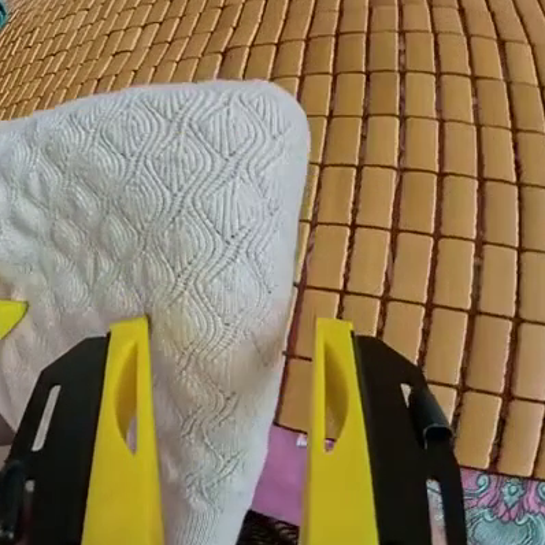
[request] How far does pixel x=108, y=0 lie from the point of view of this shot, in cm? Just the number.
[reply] 46
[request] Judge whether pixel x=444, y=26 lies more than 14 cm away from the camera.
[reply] yep
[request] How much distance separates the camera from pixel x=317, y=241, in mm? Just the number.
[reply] 255
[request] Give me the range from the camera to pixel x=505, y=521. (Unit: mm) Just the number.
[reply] 180
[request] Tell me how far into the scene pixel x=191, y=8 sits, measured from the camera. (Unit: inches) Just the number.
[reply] 15
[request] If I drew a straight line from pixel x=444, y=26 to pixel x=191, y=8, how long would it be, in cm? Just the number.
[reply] 28
